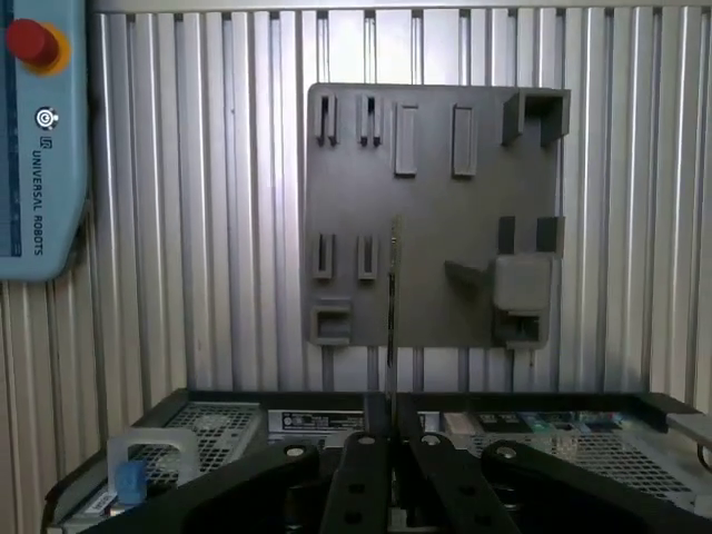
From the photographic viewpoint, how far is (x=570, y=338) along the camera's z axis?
378 mm

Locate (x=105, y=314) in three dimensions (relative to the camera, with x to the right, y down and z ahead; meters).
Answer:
(-0.216, 0.036, 0.374)

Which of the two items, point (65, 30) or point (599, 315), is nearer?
point (65, 30)

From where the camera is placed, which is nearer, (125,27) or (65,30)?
(65,30)

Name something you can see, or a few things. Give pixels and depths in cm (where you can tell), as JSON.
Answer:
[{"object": "ram", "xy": [392, 292]}, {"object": "holder", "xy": [445, 213], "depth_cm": 36.3}]

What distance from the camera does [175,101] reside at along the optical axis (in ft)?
1.200

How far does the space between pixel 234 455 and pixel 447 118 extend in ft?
0.987

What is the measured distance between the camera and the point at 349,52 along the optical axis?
364 millimetres

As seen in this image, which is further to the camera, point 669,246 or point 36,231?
point 669,246

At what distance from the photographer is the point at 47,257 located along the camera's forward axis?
335 millimetres

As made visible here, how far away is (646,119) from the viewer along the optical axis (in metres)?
0.368

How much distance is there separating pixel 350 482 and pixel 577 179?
0.362 metres

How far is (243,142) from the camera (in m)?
0.367

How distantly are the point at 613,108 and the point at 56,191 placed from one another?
456mm

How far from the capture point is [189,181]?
1.209 feet

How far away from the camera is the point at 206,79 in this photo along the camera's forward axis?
1.198 ft

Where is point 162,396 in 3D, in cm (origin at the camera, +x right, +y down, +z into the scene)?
(-16.7, 10.8, 37.9)

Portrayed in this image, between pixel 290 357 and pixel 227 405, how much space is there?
0.067 m
